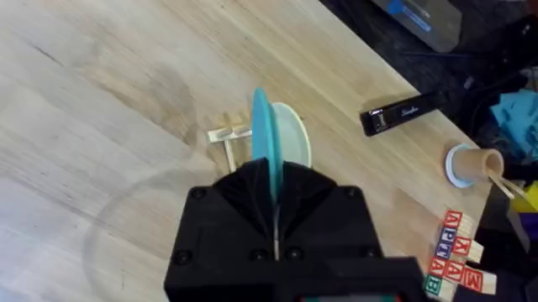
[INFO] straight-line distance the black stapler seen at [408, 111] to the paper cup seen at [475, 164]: 6.8 inches.
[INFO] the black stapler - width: 1.3 inches.
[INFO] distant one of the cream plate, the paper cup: The paper cup.
